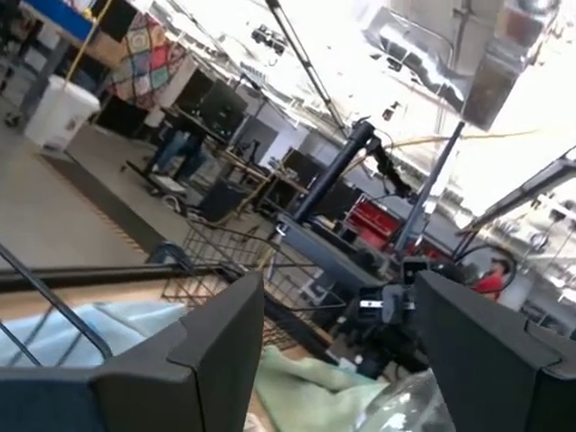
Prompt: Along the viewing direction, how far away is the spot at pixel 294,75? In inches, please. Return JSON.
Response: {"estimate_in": 174.3}

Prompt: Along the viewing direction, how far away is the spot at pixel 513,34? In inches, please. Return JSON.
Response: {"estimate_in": 103.7}

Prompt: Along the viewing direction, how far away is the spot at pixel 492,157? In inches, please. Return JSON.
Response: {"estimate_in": 145.5}

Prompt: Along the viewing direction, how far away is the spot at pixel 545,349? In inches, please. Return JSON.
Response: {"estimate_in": 2.4}

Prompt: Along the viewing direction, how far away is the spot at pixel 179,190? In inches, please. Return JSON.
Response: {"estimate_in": 190.6}

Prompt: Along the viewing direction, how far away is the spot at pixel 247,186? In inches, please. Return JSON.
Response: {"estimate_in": 180.8}

